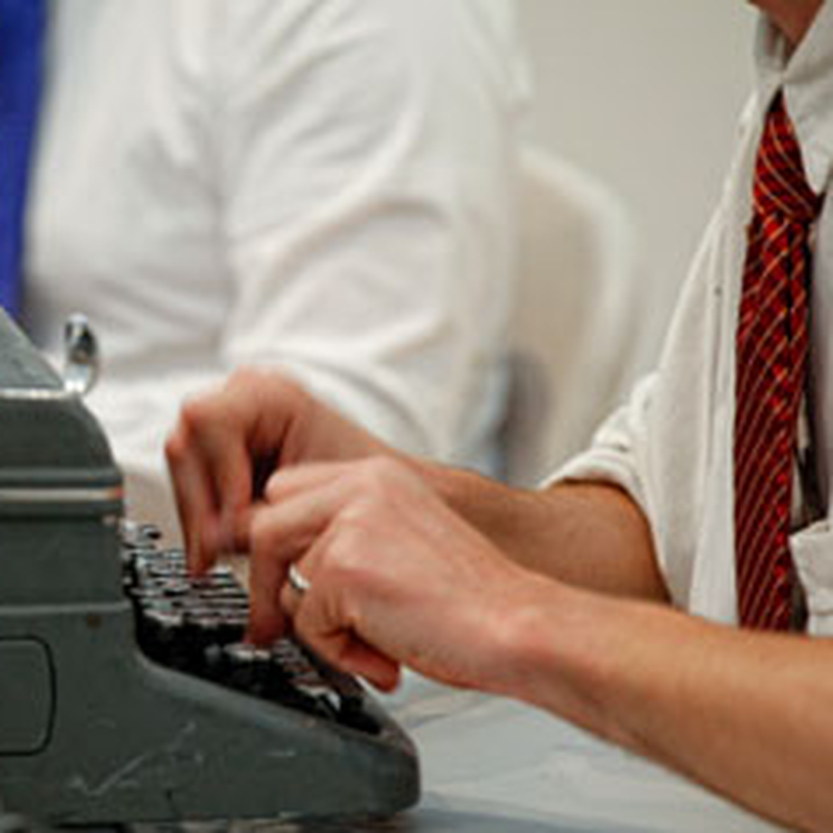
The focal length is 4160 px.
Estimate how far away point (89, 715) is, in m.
1.862
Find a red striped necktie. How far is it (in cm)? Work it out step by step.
Pixel: (768, 376)
Endpoints: (761, 628), (782, 96)
Span in the image = √((782 − 761)² + (628 − 96)²) = 532 px
Actual span ≈ 26.7 cm
Depth = focal length × actual span ÷ span in the image = 4160 × 26.7 ÷ 532 = 208.8 cm
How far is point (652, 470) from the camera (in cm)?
223.8
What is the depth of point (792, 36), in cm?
210.1
